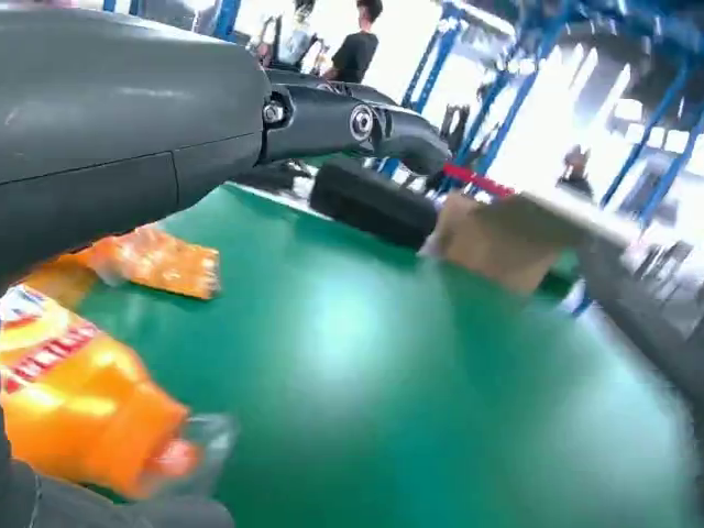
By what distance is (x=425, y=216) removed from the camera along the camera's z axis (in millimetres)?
905

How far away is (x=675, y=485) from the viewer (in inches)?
21.12

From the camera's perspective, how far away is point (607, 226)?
0.74 meters

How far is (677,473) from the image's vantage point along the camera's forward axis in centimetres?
56.4

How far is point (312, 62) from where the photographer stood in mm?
3572

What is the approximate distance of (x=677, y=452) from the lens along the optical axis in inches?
24.30
